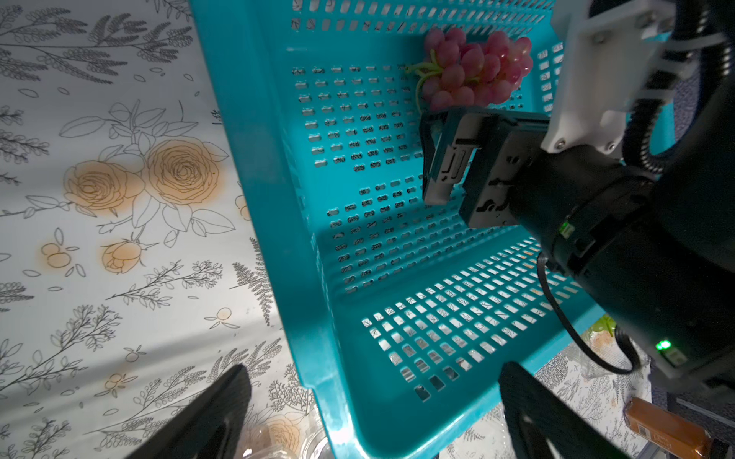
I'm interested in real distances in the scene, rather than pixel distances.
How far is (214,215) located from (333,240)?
83mm

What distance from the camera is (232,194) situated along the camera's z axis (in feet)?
0.578

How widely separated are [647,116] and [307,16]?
0.631ft

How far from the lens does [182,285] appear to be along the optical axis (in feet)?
0.545

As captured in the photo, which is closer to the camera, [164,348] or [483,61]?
[164,348]

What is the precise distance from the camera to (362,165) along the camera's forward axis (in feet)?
0.700

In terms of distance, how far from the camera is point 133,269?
0.510 ft

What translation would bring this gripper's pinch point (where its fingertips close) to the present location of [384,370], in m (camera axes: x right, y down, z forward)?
(0.008, 0.031, 0.064)

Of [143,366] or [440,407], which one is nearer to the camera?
[440,407]

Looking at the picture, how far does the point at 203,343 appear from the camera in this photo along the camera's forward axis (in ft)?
0.566

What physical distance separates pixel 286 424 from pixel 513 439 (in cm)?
17.7

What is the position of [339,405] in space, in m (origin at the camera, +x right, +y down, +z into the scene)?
(-0.015, 0.077, 0.119)

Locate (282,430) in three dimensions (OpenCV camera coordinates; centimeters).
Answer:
(-6.8, 14.5, 19.8)

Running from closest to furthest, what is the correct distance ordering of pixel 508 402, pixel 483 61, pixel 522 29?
pixel 508 402 < pixel 483 61 < pixel 522 29

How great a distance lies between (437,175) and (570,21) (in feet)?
0.319

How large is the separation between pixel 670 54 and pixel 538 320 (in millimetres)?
148

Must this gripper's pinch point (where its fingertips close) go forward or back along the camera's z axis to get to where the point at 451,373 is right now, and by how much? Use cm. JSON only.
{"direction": "forward", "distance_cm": 5.8}

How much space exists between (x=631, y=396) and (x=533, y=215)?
1.836 ft

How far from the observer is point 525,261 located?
0.235 meters

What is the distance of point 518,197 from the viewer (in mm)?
161

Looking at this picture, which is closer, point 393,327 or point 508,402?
point 508,402

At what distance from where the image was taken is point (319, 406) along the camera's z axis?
117 mm

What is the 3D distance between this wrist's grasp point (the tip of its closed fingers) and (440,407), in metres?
0.069

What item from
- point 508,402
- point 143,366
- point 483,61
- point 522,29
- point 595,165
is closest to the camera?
point 508,402

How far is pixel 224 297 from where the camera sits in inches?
6.96

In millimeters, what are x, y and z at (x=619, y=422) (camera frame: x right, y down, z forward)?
(428, 314, 444)

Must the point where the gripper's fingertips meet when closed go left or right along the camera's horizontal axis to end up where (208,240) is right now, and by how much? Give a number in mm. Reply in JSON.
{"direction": "left", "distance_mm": 108}
